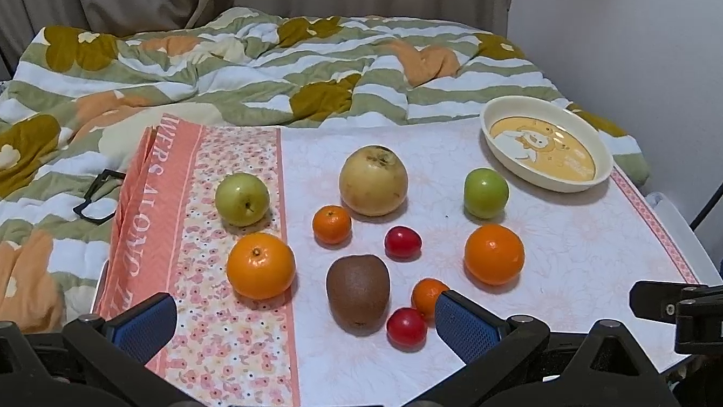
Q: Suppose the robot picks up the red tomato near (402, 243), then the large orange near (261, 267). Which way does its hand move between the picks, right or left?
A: Left.
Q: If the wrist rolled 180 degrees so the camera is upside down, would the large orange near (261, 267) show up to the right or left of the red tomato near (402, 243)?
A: Right.
